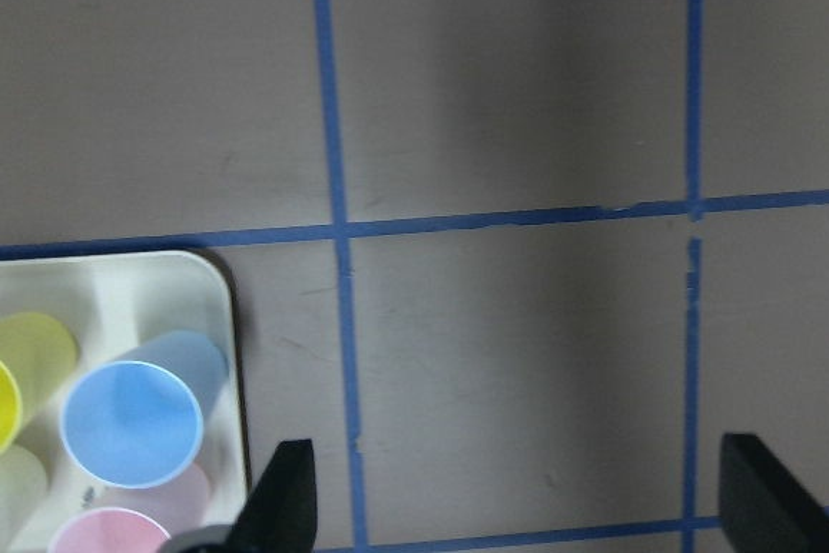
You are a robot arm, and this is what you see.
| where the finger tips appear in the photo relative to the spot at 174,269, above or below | Below. |
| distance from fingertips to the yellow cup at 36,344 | 38.2cm. |
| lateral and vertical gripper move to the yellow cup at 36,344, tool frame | 28.1cm left, 5.3cm down. |
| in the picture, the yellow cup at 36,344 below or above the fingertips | Above. |
